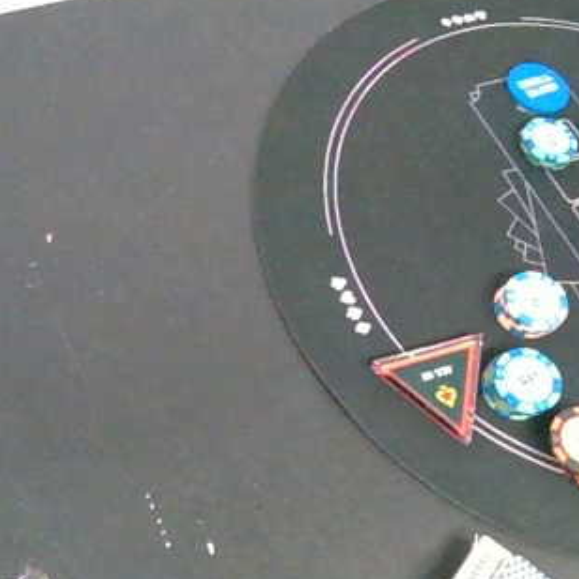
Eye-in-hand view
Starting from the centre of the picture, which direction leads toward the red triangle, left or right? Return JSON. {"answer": "right"}
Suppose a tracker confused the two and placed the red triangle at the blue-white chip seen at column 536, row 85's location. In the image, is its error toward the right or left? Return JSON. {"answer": "right"}
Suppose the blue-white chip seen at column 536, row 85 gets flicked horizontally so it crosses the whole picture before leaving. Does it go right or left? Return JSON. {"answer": "left"}
